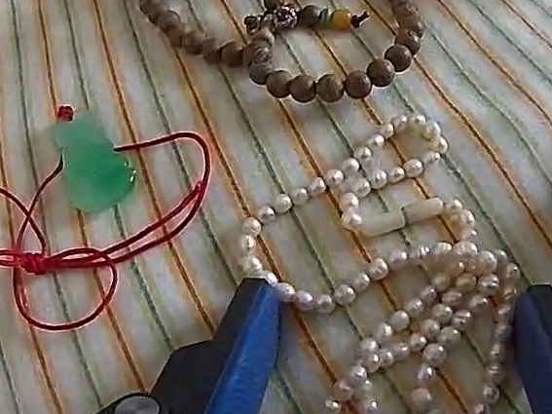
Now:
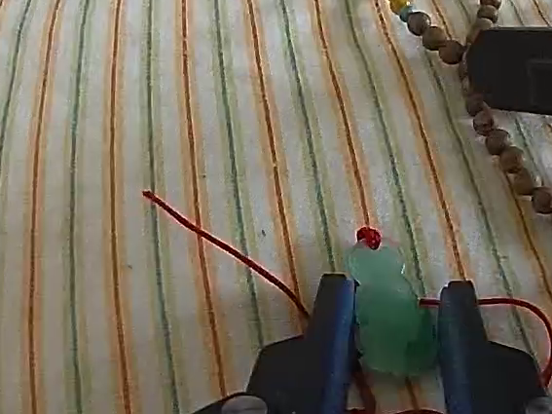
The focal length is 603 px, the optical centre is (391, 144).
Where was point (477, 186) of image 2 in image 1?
[143, 52]
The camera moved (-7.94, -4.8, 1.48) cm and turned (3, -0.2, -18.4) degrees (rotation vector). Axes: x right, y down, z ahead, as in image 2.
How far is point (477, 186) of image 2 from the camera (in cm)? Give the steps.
In image 1: (143, 52)
Lens distortion: too large to triangulate
Depth by eye ~ 14.4 cm
